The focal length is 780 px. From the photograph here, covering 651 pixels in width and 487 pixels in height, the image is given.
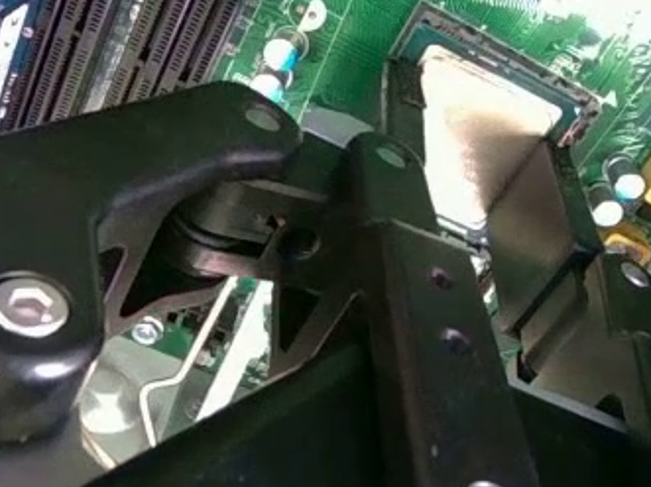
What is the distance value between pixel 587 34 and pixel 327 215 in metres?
0.070

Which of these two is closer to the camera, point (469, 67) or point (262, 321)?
point (469, 67)

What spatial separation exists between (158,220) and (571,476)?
5.5 cm

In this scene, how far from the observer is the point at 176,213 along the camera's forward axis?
0.106 meters

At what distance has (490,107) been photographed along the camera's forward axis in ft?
0.486

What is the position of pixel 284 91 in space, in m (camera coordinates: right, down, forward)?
(-0.008, -0.031, 0.156)

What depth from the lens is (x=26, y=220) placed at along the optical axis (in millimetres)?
77

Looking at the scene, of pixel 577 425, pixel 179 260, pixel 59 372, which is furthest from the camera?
pixel 179 260

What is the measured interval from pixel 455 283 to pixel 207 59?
0.082m

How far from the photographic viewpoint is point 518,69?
0.145 m

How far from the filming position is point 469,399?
75mm

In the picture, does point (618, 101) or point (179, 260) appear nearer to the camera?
point (179, 260)

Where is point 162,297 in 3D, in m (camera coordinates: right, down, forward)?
(-0.022, 0.007, 0.111)

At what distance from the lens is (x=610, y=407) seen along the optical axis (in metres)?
0.100

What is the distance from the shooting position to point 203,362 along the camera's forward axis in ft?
0.619

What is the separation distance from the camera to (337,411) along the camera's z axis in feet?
0.248

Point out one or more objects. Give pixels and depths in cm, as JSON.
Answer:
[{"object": "cpu", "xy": [482, 130], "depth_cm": 15.1}]
